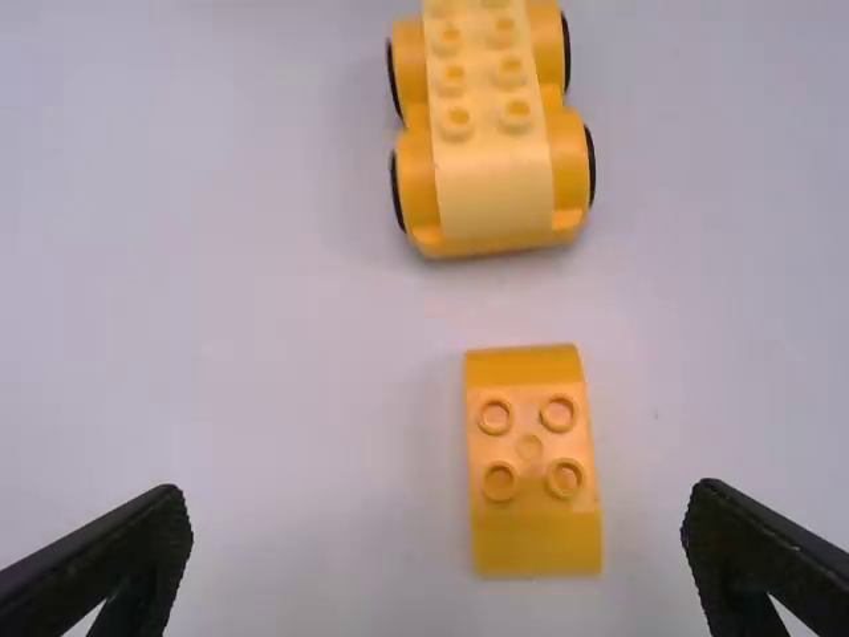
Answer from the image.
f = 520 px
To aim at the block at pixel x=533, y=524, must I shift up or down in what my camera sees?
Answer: down
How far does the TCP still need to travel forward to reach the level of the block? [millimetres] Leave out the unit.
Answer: 20
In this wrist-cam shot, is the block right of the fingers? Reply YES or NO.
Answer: YES
